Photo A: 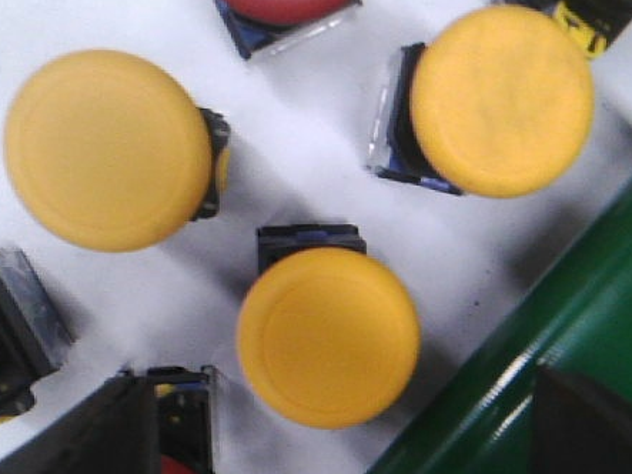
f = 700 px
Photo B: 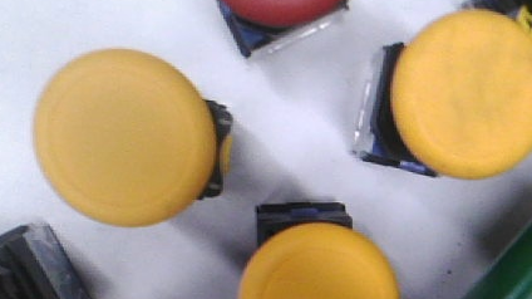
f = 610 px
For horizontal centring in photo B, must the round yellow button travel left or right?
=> Left.
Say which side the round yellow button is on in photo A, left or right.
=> Right.
